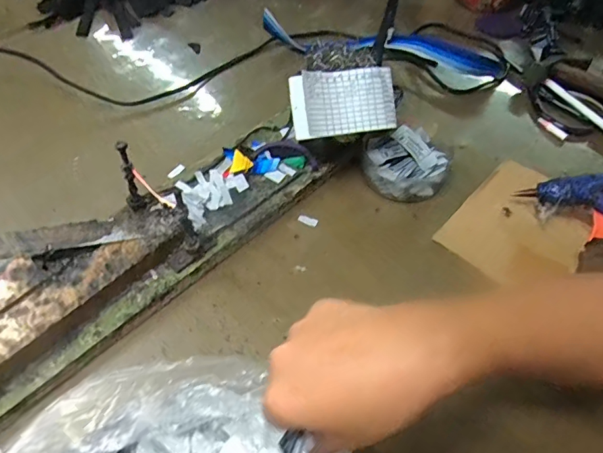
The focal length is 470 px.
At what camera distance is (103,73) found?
0.657 m

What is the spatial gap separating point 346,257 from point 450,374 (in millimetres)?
258

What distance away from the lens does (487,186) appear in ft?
1.731

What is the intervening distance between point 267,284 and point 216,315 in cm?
5.4

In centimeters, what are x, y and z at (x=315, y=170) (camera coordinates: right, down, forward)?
(1.5, -6.0, 51.2)

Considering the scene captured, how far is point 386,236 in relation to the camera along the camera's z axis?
1.589 feet

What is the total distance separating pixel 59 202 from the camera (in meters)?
0.491

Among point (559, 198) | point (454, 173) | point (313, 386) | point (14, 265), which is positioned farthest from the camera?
point (454, 173)

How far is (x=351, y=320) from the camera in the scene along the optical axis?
24.3 cm

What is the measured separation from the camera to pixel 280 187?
19.57 inches

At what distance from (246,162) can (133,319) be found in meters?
0.202

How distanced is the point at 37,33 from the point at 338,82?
0.521 metres

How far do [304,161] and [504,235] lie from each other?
0.222 meters

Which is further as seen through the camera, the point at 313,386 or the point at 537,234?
the point at 537,234

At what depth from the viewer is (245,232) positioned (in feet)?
1.508

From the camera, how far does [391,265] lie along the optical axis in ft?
1.534

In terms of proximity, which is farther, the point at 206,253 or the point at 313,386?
the point at 206,253

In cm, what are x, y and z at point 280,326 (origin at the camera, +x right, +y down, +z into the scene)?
(-1.9, 8.8, 41.1)

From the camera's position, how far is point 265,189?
0.491 metres

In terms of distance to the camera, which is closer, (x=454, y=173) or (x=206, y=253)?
(x=206, y=253)

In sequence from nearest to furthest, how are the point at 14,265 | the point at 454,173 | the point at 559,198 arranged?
the point at 14,265, the point at 559,198, the point at 454,173

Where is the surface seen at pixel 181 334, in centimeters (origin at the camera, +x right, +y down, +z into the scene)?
(-10.3, 9.2, 40.3)

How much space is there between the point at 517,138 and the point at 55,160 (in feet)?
1.829
